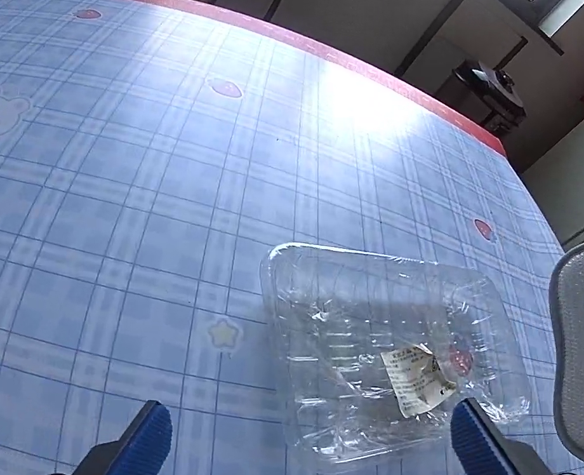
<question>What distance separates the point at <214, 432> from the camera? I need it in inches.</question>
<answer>6.1 inches.</answer>
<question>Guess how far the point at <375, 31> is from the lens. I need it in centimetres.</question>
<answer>120.0 centimetres.</answer>
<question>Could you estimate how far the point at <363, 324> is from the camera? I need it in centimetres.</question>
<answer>22.3 centimetres.</answer>
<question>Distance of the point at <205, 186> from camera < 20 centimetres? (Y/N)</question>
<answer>N.</answer>
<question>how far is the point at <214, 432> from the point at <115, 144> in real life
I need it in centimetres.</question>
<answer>18.0 centimetres.</answer>
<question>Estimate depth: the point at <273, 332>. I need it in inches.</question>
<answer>7.8 inches.</answer>
